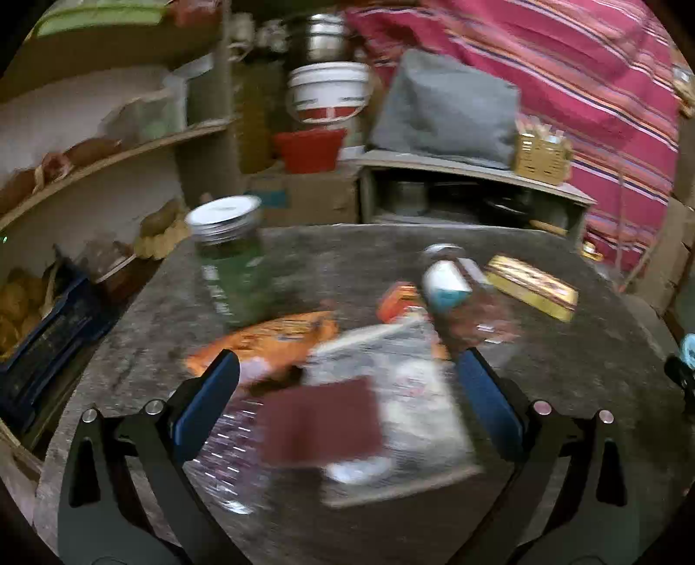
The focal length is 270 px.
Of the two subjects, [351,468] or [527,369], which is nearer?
[351,468]

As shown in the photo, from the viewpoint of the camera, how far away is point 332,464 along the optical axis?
0.14 metres

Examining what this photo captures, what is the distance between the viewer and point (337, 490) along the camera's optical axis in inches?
5.15

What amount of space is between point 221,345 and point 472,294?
0.693ft

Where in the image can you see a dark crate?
(47, 343)

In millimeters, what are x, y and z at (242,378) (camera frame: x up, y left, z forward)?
(-68, 70, 161)

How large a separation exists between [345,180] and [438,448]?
62.9 cm

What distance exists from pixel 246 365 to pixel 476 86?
0.88 metres

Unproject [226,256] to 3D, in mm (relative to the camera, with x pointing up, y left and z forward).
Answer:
(16, 93, 192)

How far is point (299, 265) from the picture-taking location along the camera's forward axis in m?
0.35

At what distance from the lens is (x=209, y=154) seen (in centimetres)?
67.0

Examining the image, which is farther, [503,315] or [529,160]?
[529,160]

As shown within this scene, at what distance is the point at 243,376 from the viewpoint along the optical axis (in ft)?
0.53

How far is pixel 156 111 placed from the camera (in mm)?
414

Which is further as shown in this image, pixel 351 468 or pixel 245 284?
pixel 245 284

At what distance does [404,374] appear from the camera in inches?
6.83

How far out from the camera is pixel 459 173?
0.67 m

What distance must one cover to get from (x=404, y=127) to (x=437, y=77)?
227mm
